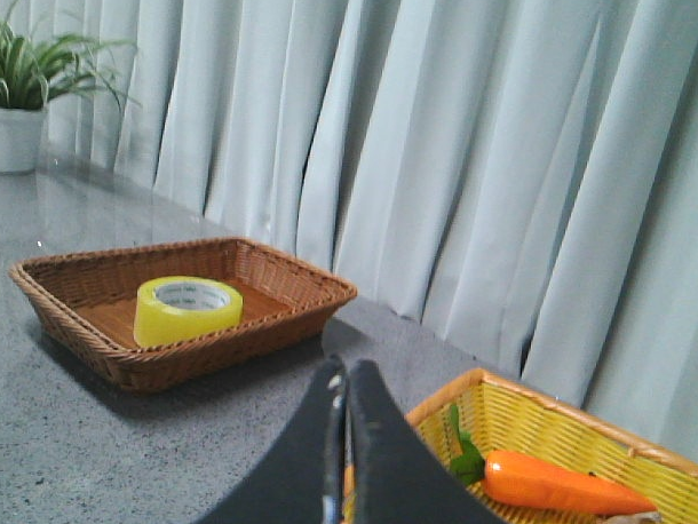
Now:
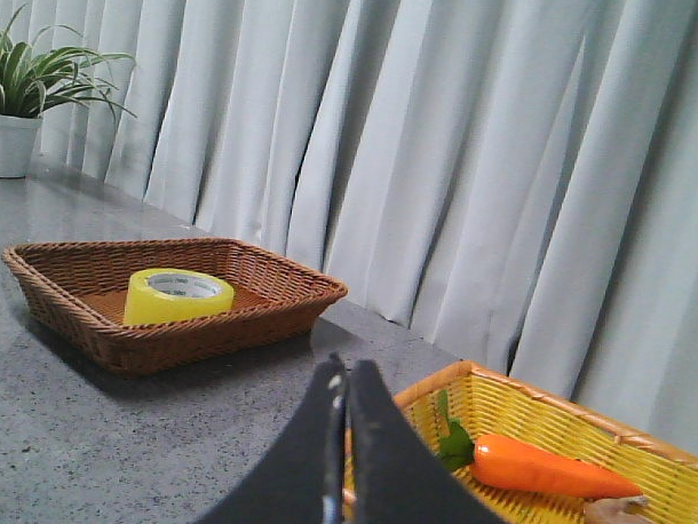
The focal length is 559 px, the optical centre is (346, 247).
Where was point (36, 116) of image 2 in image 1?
[40, 108]
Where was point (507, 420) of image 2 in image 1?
[519, 431]
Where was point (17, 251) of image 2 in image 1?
[25, 267]
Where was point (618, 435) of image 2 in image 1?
[632, 447]
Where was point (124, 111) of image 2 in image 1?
[128, 100]
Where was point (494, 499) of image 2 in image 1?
[506, 515]
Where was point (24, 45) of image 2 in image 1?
[23, 39]
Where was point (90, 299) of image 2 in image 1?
[101, 309]
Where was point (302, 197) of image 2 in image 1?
[310, 188]
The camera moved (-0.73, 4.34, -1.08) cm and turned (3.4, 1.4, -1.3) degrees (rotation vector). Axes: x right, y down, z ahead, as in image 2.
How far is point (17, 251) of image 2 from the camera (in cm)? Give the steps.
Match in image 1: (25, 267)
Lens distortion: small
Corrected for the turn = (25, 267) rotated by (-3.4, -1.4, 1.3) degrees = (5, 293)
Shift in y = 293 - 251 = 42 px
Pixels from centre = 293 - 247 = 46 px
Depth = (focal length × move down - pixels from centre × move ahead) / shift = (559 × 4.34 - 46 × (-1.08)) / 42 = (2426.06 - (-49.68)) / 42 = 2475.74 / 42 = 58.9 cm
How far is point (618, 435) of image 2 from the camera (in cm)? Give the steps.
Match in image 1: (632, 447)
Lens distortion: small
Corrected for the turn = (632, 447) rotated by (-3.4, -1.4, 1.3) degrees = (616, 489)
Shift in y = 489 - 435 = 54 px
Pixels from centre = 489 - 247 = 242 px
Depth = (focal length × move down - pixels from centre × move ahead) / shift = (559 × 4.34 - 242 × (-1.08)) / 54 = (2426.06 - (-261.36)) / 54 = 2687.42 / 54 = 49.8 cm
